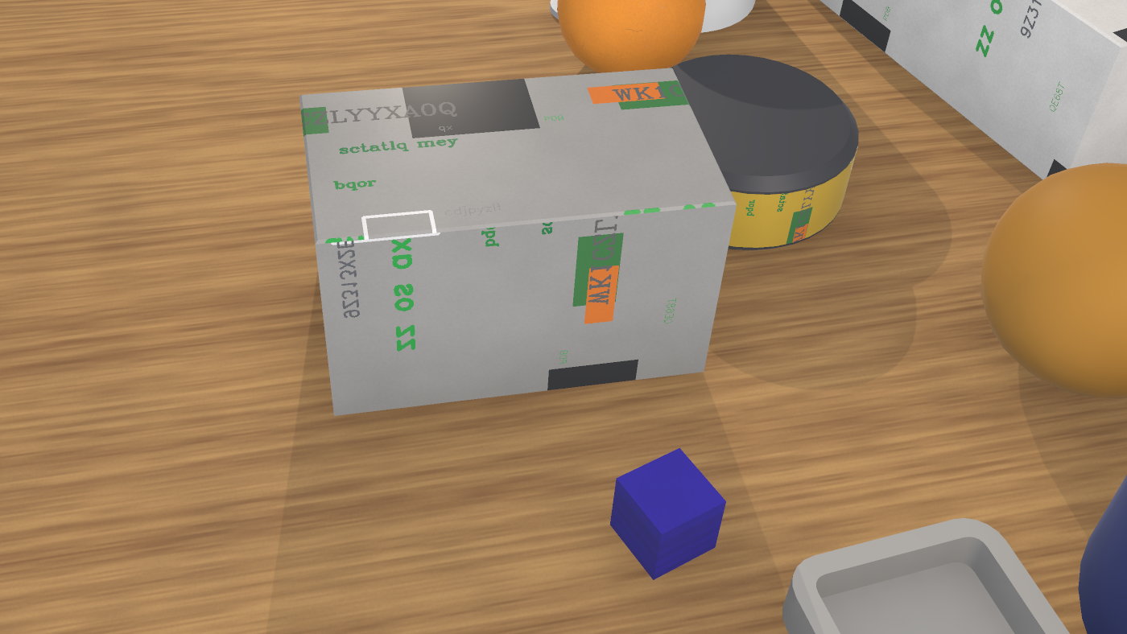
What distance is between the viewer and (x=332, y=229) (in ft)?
1.160

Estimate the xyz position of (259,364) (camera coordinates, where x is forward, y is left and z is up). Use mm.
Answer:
(416, 100, -16)

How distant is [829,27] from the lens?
584mm

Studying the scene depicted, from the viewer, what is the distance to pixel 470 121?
39.3cm

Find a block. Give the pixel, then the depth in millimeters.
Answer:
(666, 512), 355 millimeters

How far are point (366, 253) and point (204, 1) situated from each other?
27.0cm

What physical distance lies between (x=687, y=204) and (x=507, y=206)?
0.173 feet

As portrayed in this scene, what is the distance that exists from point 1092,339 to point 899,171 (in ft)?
0.469

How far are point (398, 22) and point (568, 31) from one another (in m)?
0.089

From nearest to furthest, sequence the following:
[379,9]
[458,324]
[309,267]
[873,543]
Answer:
[873,543] → [458,324] → [309,267] → [379,9]

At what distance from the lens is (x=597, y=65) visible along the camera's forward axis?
52.5 cm

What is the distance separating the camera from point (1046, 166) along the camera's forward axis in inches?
19.93

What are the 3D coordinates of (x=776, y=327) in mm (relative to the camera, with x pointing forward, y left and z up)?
(442, -74, -4)

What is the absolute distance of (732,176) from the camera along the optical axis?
44.6 centimetres

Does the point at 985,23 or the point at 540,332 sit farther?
the point at 985,23

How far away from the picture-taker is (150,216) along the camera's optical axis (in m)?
0.465

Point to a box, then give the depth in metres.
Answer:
(513, 236), 0.363 metres

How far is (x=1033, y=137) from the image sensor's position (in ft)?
1.665

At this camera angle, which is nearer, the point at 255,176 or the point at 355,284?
the point at 355,284
